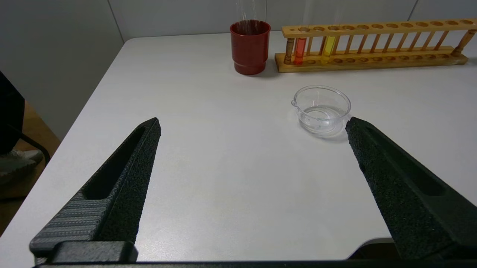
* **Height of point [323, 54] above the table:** 0.7 inches
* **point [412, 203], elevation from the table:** 8.3 inches
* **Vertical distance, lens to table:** 11.2 inches
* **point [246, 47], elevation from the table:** 2.3 inches
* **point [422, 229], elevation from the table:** 8.2 inches
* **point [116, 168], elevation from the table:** 8.5 inches
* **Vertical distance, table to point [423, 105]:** 0.0 inches
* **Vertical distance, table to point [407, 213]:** 8.1 inches
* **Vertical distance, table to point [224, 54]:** 0.0 inches
